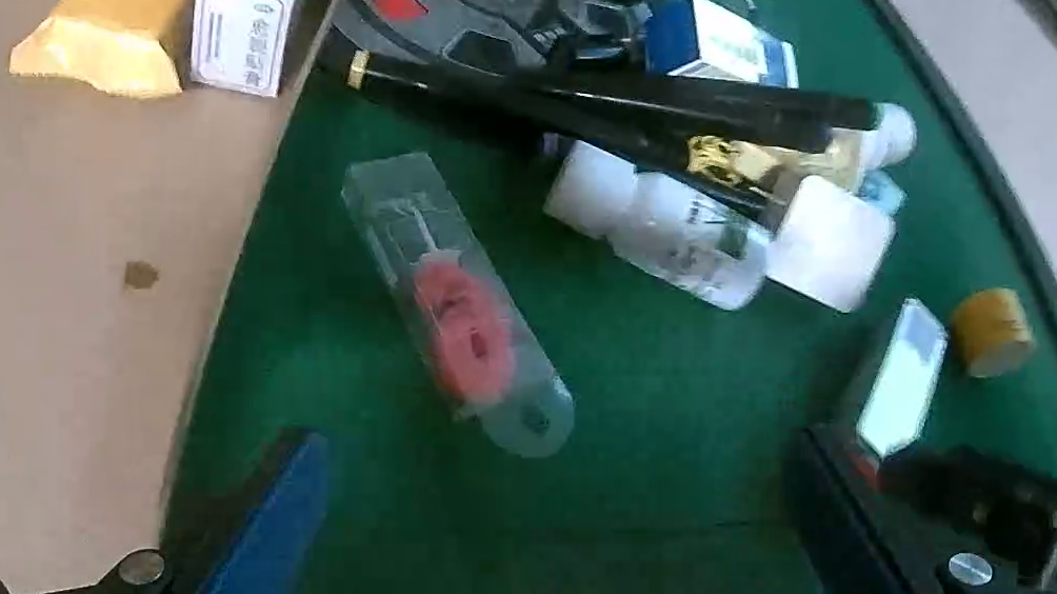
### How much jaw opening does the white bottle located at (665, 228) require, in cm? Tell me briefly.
roughly 3.2 centimeters

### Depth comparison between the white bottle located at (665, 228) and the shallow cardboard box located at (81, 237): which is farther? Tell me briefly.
It would be the white bottle.

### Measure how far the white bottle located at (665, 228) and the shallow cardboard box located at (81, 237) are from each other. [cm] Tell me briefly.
Roughly 18.2 centimeters in a straight line.

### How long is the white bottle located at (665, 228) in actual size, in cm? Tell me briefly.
8.0 centimeters end to end.

